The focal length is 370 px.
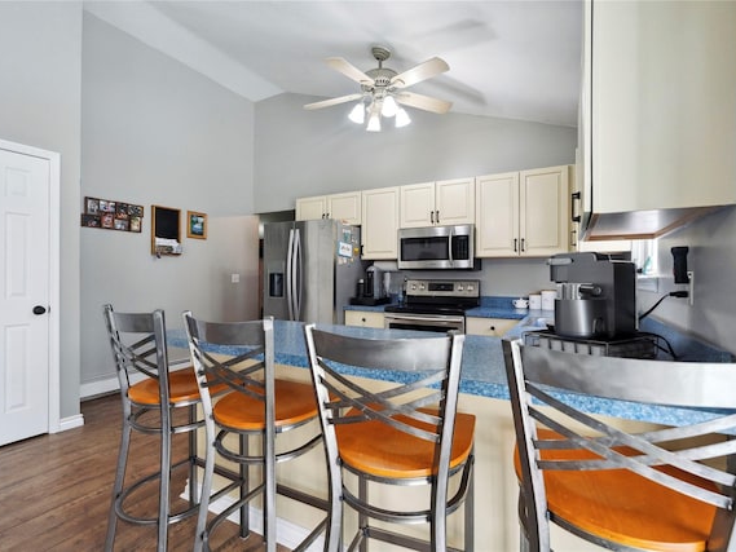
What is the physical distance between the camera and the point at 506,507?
4.13 ft

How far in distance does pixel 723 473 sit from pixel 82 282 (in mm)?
4360

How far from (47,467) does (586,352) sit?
3.07 meters

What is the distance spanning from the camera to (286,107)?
5.09 m

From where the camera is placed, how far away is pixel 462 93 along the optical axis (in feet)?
11.2

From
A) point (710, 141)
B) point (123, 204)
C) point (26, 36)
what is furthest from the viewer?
point (123, 204)

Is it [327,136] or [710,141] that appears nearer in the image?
[710,141]

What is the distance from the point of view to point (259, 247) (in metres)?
5.51

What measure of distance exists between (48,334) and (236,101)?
3778mm

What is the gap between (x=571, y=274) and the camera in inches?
58.8

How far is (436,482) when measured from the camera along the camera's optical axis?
894mm

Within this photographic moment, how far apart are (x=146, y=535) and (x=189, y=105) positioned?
448 cm

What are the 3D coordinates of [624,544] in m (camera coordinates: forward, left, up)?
(0.70, -0.46, -0.49)

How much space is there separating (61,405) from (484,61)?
4073 millimetres

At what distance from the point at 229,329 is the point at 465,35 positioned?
91.7 inches

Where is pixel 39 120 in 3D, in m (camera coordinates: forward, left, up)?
(2.74, 2.50, 1.18)

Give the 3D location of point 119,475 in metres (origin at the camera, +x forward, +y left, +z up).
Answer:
(1.49, 1.01, -0.81)

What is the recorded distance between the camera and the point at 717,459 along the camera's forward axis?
3.28 feet

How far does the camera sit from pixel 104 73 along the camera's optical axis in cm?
363

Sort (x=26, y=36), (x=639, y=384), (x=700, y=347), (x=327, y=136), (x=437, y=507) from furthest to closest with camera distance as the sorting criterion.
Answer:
(x=327, y=136)
(x=26, y=36)
(x=700, y=347)
(x=437, y=507)
(x=639, y=384)

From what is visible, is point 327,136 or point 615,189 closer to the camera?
point 615,189

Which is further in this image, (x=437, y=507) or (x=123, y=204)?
(x=123, y=204)

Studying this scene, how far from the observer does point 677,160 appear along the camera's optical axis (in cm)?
108
